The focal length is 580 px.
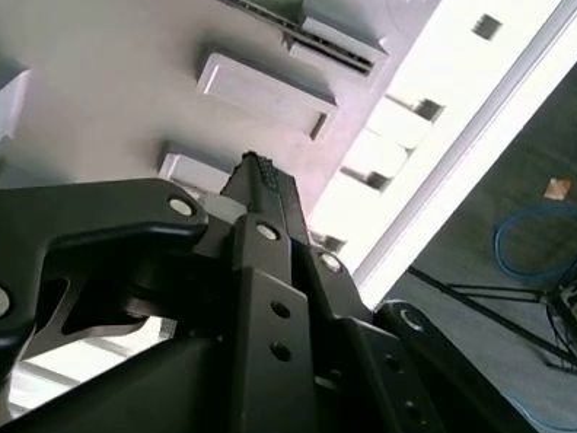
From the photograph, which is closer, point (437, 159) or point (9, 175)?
point (9, 175)

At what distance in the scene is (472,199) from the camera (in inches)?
49.55

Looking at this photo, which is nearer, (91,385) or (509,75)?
(91,385)

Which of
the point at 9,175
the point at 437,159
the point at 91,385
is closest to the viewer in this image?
the point at 91,385

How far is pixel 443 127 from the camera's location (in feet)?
0.874

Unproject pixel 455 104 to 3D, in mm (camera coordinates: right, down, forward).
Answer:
(72, -49, 262)

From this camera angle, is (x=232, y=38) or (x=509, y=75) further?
(x=509, y=75)

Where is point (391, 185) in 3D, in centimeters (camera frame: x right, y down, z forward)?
(4.8, -1.4, 28.0)

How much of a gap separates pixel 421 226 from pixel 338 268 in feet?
0.552

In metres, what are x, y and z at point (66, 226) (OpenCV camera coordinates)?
(-0.036, 0.002, 0.091)

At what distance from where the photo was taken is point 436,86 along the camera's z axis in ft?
0.842

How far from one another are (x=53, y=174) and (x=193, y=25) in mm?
95

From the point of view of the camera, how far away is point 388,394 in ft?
0.290

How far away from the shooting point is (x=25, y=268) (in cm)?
7.8

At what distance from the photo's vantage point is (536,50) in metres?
0.252

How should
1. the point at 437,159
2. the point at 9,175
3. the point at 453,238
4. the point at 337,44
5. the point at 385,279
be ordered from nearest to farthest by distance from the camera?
the point at 337,44
the point at 9,175
the point at 437,159
the point at 385,279
the point at 453,238

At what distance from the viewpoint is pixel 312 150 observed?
0.858 ft

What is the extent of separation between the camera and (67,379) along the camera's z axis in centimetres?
33.3

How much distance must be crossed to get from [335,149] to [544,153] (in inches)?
42.19

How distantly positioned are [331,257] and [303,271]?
1.1 cm

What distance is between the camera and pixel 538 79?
0.258 metres

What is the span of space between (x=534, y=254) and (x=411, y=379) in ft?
4.443

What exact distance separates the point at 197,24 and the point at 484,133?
13.6 centimetres
